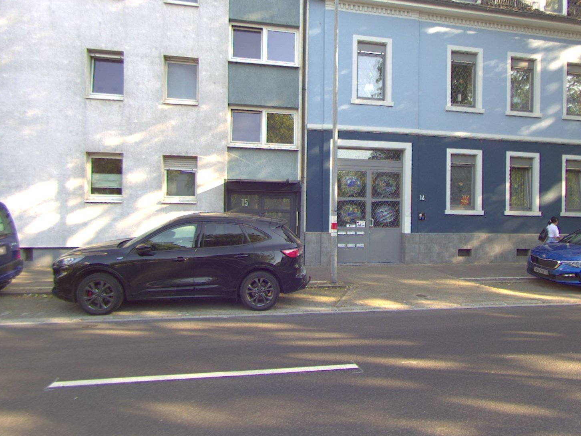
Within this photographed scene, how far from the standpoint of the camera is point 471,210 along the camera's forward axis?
12898mm

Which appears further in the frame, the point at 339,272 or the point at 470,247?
the point at 470,247

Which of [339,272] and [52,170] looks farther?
[52,170]

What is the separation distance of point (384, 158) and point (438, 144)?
1.91m

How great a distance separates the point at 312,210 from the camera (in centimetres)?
1224

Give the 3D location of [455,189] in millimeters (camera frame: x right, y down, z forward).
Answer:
(5648, -946, 13087)

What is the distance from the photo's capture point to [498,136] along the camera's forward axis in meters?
13.1

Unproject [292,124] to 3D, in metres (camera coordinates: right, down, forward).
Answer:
(0.09, -2.81, 12.31)

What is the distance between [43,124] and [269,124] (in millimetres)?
6734

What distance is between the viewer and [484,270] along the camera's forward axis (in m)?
10.7

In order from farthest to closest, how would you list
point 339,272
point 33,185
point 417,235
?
point 417,235
point 33,185
point 339,272

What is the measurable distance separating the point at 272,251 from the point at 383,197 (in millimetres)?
6547

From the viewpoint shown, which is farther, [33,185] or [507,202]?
[507,202]

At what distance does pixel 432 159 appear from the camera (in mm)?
12702

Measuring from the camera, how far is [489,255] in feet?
42.4

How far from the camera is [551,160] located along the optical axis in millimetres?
13299

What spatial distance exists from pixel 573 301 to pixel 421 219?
18.2 feet

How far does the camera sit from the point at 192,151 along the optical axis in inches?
459

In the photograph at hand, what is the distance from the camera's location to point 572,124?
13.4 metres

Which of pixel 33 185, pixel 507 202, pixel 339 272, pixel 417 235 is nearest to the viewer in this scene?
pixel 339 272

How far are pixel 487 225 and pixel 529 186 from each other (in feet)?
7.17

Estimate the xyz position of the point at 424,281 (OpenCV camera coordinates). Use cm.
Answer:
(321, 147, 924)

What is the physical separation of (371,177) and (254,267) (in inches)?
258
